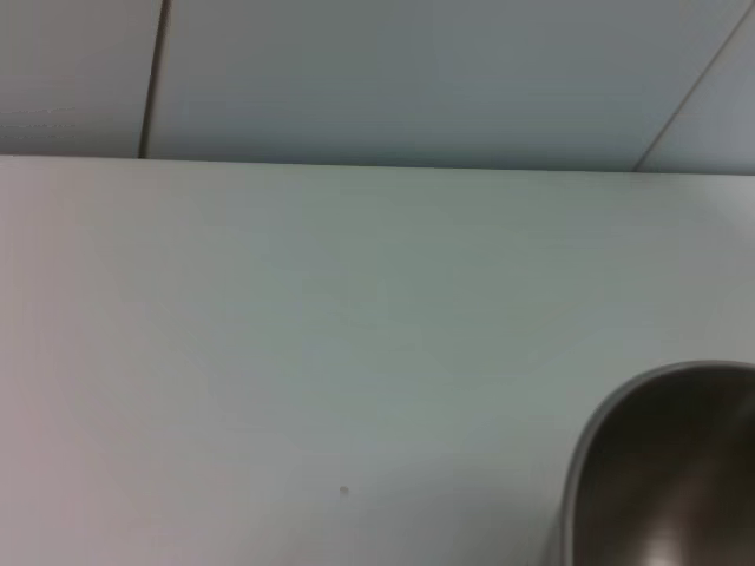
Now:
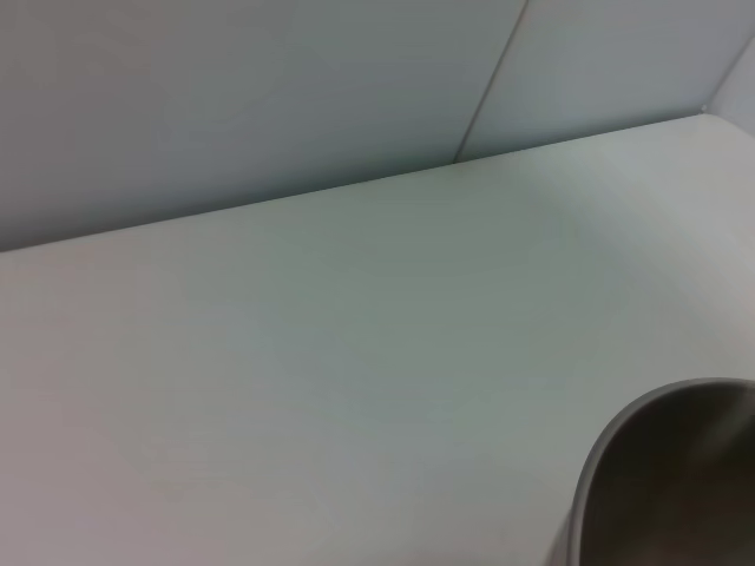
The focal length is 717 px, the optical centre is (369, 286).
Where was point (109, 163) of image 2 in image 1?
[359, 107]
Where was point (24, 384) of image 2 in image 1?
[285, 260]
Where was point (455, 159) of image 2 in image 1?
[637, 169]
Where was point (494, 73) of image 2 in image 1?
[692, 91]
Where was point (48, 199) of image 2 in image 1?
[306, 130]
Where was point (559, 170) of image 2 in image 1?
[737, 196]
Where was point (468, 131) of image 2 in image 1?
[655, 144]
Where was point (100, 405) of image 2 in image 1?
[340, 288]
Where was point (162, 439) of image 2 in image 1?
[386, 324]
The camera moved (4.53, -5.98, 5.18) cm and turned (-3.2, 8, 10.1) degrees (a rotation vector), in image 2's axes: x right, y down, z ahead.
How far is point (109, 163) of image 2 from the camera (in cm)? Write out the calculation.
In image 1: (359, 107)
Lens distortion: small
Corrected for the turn = (359, 107) rotated by (3.2, -8, -10.1) degrees = (222, 75)
Parallax in x = 222 − 109 = 113 px
Pixels from centre = 222 − 369 = -147 px
Depth = (focal length × move right − pixels from centre × move ahead) / parallax = (717 × 4.53 − (-147) × 5.18) / 113 = (3248.01 − (-761.46)) / 113 = 4009.47 / 113 = 35.5 cm
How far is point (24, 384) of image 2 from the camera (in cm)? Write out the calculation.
In image 1: (285, 260)
Lens distortion: small
Corrected for the turn = (285, 260) rotated by (3.2, -8, -10.1) degrees = (174, 243)
Parallax in x = 174 − 24 = 150 px
Pixels from centre = 174 − 369 = -195 px
Depth = (focal length × move right − pixels from centre × move ahead) / parallax = (717 × 4.53 − (-195) × 5.18) / 150 = (3248.01 − (-1010.1)) / 150 = 4258.11 / 150 = 28.4 cm
